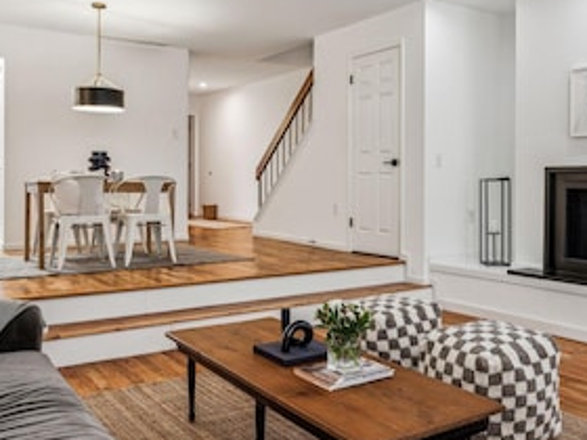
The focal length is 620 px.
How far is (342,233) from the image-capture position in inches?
266

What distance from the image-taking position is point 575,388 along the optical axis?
3.41 metres

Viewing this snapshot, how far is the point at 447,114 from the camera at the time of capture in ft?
18.4

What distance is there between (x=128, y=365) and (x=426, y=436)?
2.70 metres

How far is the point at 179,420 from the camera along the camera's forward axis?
3165 mm

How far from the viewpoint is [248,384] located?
2.33m

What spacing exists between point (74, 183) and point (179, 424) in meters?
3.06

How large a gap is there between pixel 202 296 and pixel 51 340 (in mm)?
1159

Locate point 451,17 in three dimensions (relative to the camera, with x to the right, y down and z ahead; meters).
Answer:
(1.53, -1.93, 5.62)

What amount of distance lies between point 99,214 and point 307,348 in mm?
3469

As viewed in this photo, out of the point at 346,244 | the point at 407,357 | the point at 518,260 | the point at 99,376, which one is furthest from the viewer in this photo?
the point at 346,244

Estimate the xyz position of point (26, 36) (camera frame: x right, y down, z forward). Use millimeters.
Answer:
(-2922, -2062, 7122)

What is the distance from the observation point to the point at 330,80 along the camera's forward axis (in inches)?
268

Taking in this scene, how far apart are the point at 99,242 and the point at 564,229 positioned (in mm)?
5008

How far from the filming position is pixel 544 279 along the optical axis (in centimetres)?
455

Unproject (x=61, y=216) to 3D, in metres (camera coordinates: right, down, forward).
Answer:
(-1.92, -0.04, 5.49)

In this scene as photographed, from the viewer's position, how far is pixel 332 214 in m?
6.94

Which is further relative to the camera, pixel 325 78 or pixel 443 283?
pixel 325 78

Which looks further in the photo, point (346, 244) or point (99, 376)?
point (346, 244)

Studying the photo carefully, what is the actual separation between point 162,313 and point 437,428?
125 inches

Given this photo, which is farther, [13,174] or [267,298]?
[13,174]

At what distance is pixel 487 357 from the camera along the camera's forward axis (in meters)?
2.60

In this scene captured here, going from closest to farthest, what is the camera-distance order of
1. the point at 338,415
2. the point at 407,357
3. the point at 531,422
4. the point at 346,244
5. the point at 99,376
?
the point at 338,415
the point at 531,422
the point at 407,357
the point at 99,376
the point at 346,244
